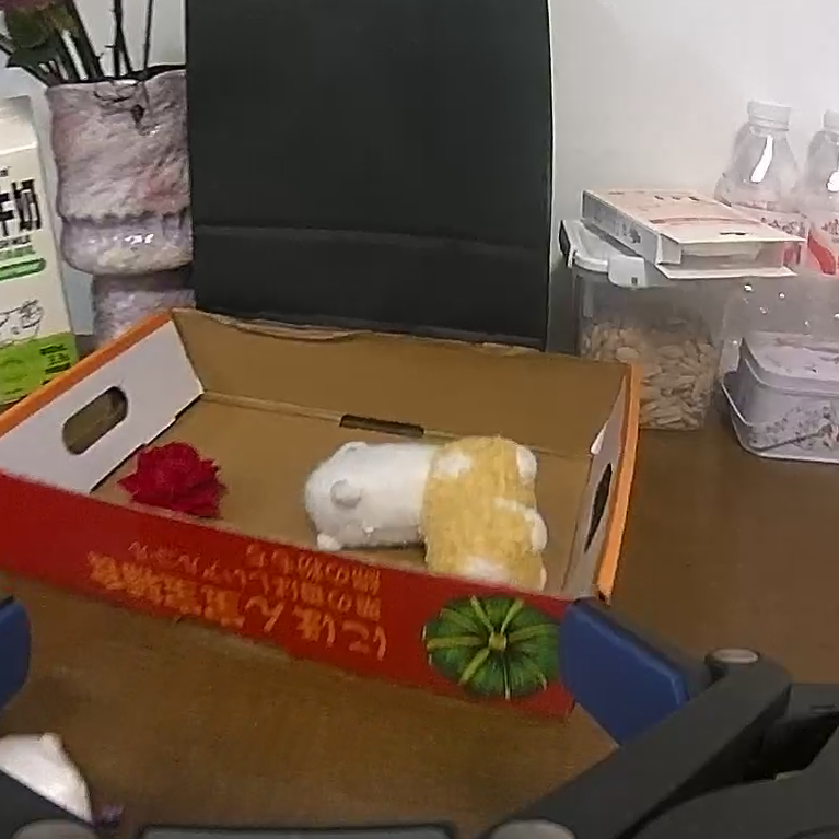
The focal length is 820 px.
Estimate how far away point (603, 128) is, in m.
0.56
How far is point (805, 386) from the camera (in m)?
0.46
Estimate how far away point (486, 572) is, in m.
0.34
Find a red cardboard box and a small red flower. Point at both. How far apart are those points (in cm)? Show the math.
Red cardboard box: pixel (267, 400), depth ~ 58.2 cm
Small red flower: pixel (175, 475), depth ~ 45.6 cm
Difference in the image plane ~ 6.4 cm
Depth difference = 58.2 - 45.6 = 12.6 cm
Total distance = sqrt(difference in the image plane**2 + depth difference**2) = sqrt(6.4**2 + 12.6**2) = 14.1 cm
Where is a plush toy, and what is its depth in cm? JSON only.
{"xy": [467, 500], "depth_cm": 37.3}
